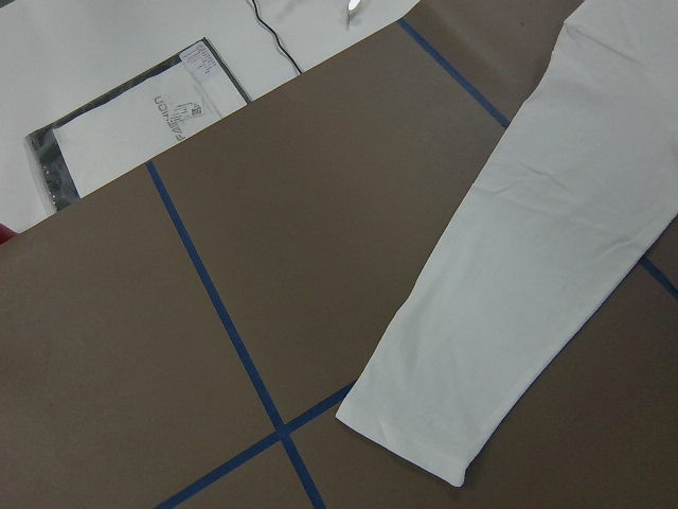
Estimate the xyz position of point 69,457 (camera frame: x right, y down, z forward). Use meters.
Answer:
(-0.279, 0.207, 0.507)

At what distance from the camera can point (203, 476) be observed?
1.573 ft

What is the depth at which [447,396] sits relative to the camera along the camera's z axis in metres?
0.475

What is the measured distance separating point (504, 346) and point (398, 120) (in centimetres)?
30.6

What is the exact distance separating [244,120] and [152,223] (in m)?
0.182

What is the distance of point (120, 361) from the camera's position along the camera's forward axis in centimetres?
54.3

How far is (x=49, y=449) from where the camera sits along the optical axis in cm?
51.4

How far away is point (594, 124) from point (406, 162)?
222 millimetres

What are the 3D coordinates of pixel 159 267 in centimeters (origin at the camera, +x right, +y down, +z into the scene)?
(-21.4, 1.2, 58.5)

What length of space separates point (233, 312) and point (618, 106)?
19.96 inches

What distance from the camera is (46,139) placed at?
852 mm

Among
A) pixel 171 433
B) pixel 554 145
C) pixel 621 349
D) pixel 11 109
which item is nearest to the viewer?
pixel 621 349

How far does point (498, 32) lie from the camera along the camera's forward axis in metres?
0.656

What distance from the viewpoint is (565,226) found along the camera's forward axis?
0.528m

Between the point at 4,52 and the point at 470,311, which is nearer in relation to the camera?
the point at 470,311

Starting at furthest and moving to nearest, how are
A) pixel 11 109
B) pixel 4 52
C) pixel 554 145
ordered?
pixel 4 52, pixel 11 109, pixel 554 145

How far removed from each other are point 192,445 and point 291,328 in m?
0.152

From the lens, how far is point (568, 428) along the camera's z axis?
1.469ft

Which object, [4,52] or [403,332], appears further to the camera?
[4,52]

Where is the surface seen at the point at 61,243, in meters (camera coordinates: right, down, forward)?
(-0.350, -0.018, 0.621)

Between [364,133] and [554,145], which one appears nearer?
[554,145]

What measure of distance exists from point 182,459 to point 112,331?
170mm

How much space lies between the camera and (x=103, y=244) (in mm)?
611
